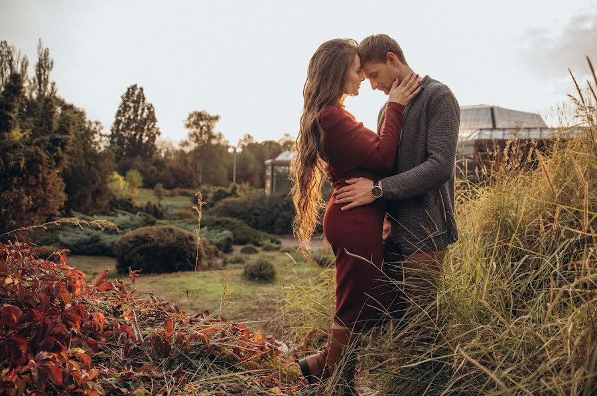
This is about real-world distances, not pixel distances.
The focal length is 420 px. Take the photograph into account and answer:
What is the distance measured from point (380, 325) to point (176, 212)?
1247 cm

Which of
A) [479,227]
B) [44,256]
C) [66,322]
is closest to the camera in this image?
[66,322]

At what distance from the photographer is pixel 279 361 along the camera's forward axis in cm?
239

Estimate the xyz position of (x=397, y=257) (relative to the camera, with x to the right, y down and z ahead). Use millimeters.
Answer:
(560, 334, 2395)

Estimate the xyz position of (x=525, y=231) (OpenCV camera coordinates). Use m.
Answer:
(1.45, 0.21, 2.72)

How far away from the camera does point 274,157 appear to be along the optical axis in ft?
112

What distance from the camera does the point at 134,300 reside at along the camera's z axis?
2.86 m

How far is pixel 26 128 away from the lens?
503 inches

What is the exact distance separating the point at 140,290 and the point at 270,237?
18.2 feet

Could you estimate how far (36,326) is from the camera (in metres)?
1.80

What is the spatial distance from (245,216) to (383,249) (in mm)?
12182

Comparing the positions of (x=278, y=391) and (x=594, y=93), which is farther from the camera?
(x=278, y=391)

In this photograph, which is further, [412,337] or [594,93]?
[412,337]

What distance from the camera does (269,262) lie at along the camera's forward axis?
269 inches

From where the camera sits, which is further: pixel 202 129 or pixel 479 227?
pixel 202 129

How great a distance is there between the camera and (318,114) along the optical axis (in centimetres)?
229

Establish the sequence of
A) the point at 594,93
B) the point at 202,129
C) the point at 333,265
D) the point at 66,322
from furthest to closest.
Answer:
1. the point at 202,129
2. the point at 333,265
3. the point at 66,322
4. the point at 594,93

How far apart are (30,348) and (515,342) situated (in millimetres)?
1977

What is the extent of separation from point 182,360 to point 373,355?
1.02 m

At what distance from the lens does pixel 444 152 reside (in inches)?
83.4

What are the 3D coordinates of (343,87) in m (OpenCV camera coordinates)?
(0.25, -0.61, 2.33)

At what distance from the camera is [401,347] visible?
2070 millimetres

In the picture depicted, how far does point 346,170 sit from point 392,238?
466mm
